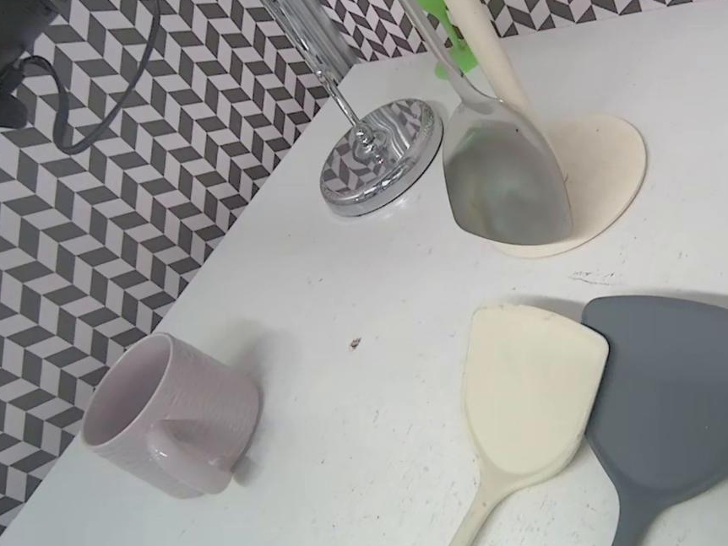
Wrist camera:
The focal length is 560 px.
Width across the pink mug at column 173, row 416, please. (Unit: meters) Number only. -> 0.129
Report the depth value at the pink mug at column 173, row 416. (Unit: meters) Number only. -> 0.404
